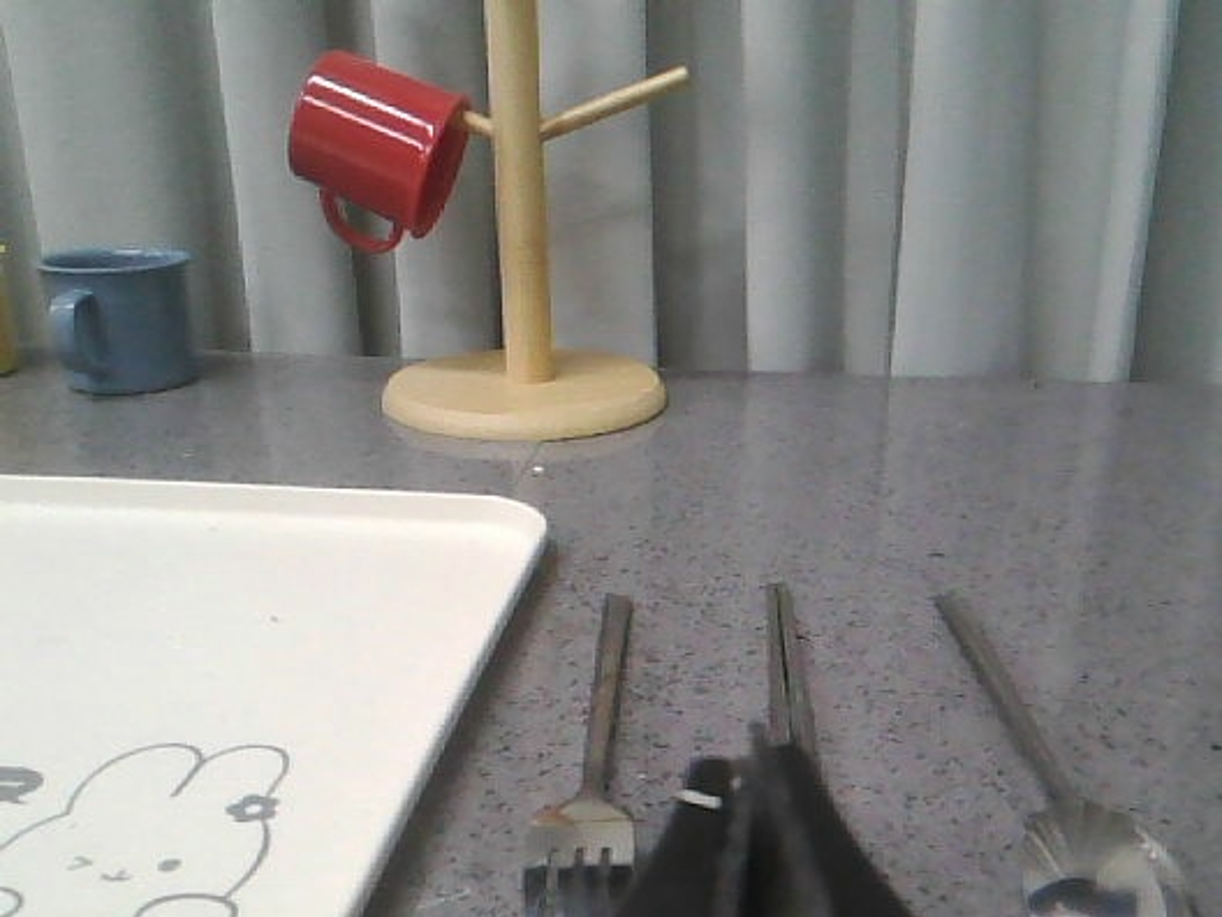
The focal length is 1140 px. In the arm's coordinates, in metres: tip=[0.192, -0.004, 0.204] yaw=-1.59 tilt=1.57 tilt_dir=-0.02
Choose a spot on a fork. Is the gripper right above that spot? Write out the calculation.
Fork: at (591, 790)
Where the gripper would land: below the picture
Offset right in the picture: about -0.043 m
Offset up in the picture: about 0.142 m
Picture right, in the arm's axes = (cos(yaw), sin(yaw)) = (cos(-1.59), sin(-1.59)) = (-0.019, -1.000)
Picture up, in the arm's axes = (-sin(yaw), cos(yaw)) = (1.000, -0.019)
Move = offset right * picture right + offset up * picture up = -0.043 * (-0.019, -1.000) + 0.142 * (1.000, -0.019) = (0.143, 0.040) m
New position = tip + move = (0.192, -0.004) + (0.143, 0.040) = (0.335, 0.036) m
Distance to move = sqrt(0.143^2 + 0.040^2) = 0.148 m
Lined up (within 0.02 m)? 0.148 >= 0.02, so no
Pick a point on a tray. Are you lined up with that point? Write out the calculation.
Tray: at (234, 603)
Where the gripper would land: below the picture
Offset right in the picture: about -0.173 m
Offset up in the picture: about 0.246 m
Picture right, in the arm's axes = (cos(yaw), sin(yaw)) = (cos(-1.59), sin(-1.59)) = (-0.019, -1.000)
Picture up, in the arm's axes = (-sin(yaw), cos(yaw)) = (1.000, -0.019)
Move = offset right * picture right + offset up * picture up = -0.173 * (-0.019, -1.000) + 0.246 * (1.000, -0.019) = (0.249, 0.168) m
New position = tip + move = (0.192, -0.004) + (0.249, 0.168) = (0.441, 0.164) m
Distance to move = sqrt(0.249^2 + 0.168^2) = 0.300 m
Lined up (within 0.02 m)? 0.300 >= 0.02, so no
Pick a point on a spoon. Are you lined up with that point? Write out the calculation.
Spoon: at (1088, 869)
Where the gripper would land: below the picture
Offset right in the picture: about 0.074 m
Offset up in the picture: about 0.121 m
Picture right, in the arm's axes = (cos(yaw), sin(yaw)) = (cos(-1.59), sin(-1.59)) = (-0.019, -1.000)
Picture up, in the arm's axes = (-sin(yaw), cos(yaw)) = (1.000, -0.019)
Move = offset right * picture right + offset up * picture up = 0.074 * (-0.019, -1.000) + 0.121 * (1.000, -0.019) = (0.120, -0.076) m
New position = tip + move = (0.192, -0.004) + (0.120, -0.076) = (0.312, -0.080) m
Distance to move = sqrt(0.120^2 + (-0.076)^2) = 0.142 m
Lined up (within 0.02 m)? 0.142 >= 0.02, so no
